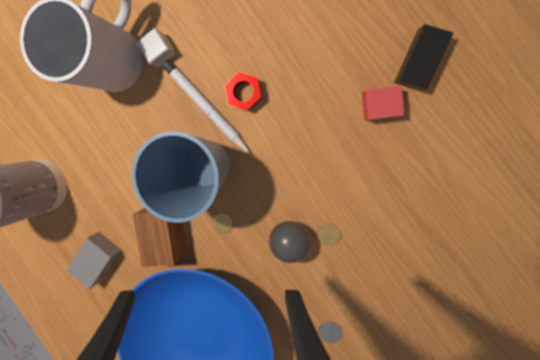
**Question:** To get the tool pointing straight at the pen, which way do I go and by how much?
**Answer:** 0.7 inches left, 1.7 inches up.

**Question:** What side-to-side motion aligns the claw with the block at <158, 239>?
**Answer:** 2.4 inches left.

**Question:** Where is the nut left-right relative to the gripper fingers, and how far?
**Answer:** 0.5 inches right.

